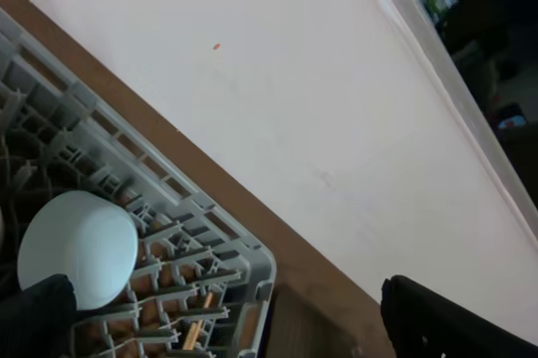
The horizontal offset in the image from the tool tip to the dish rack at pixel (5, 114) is 23 centimeters left.
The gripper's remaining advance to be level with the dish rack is 26 centimeters.
